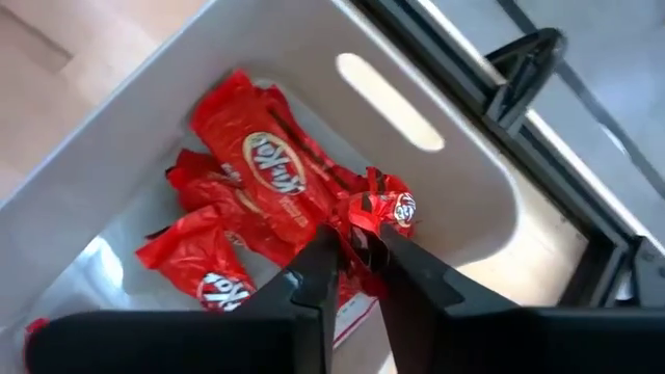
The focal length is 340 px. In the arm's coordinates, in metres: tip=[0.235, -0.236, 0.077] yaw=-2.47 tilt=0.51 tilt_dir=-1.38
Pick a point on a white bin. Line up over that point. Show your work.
White bin: at (436, 156)
Going straight down, the gripper lands at: (363, 242)
Gap right in the image ≈ 0.044 m
Gap up in the image ≈ 0.035 m
Image right, in the arm's axes = (cos(yaw), sin(yaw)) = (cos(-2.47), sin(-2.47)) = (-0.783, -0.622)
Image up, in the arm's axes = (-sin(yaw), cos(yaw)) = (0.622, -0.783)
Move = gap right × image right + gap up × image up = 0.044 × (-0.783, -0.622) + 0.035 × (0.622, -0.783) = (-0.013, -0.055) m
Target = tip + move = (0.235, -0.236) + (-0.013, -0.055) = (0.222, -0.291) m
Length of the move = √((-0.013)² + (-0.055)²) = 0.057 m
Already lined up (within 0.02 m)? 0.057 ≥ 0.02, so no
